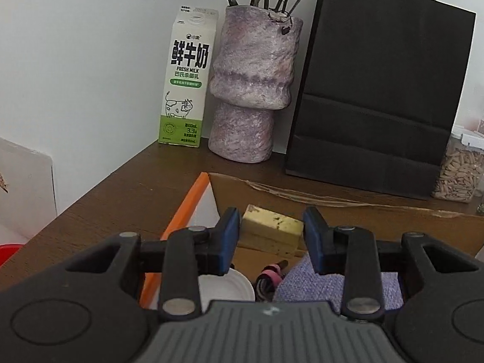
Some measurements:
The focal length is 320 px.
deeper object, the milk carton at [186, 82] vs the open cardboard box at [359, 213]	milk carton
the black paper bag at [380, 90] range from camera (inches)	18
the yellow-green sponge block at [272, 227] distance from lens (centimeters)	14
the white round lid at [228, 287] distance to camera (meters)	0.18
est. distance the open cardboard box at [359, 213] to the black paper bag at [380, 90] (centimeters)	24
